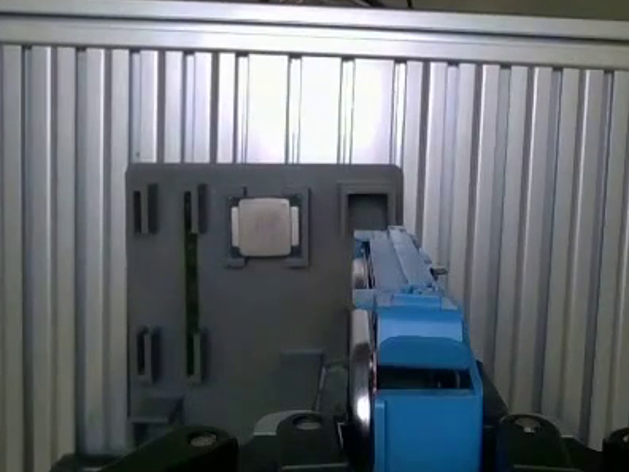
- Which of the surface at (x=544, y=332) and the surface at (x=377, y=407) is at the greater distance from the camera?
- the surface at (x=544, y=332)
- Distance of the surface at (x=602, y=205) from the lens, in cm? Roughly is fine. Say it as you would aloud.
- forty-seven centimetres
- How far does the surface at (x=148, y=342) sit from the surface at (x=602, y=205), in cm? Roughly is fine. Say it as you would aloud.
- thirty-six centimetres
